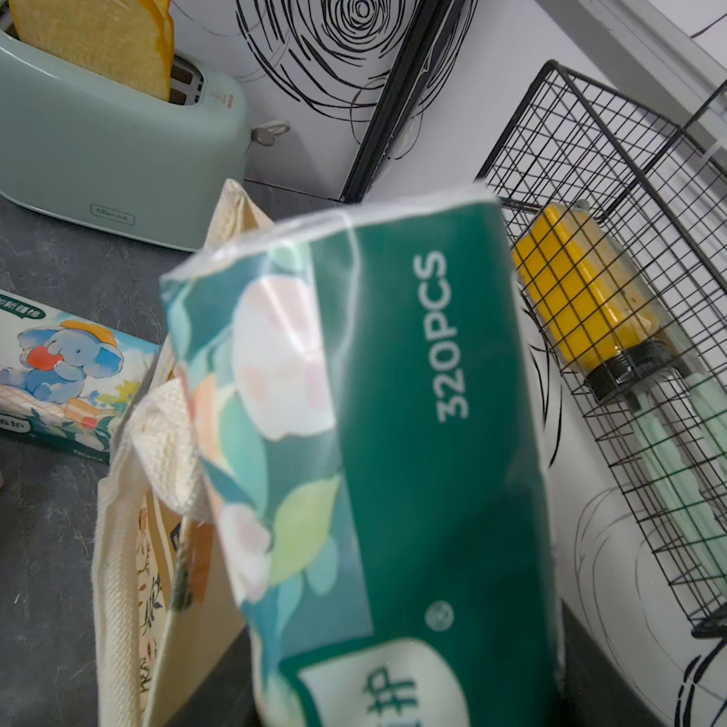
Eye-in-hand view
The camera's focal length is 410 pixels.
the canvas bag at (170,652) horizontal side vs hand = left
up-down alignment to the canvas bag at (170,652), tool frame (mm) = down 34
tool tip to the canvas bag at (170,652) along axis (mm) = 6
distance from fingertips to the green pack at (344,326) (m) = 0.068
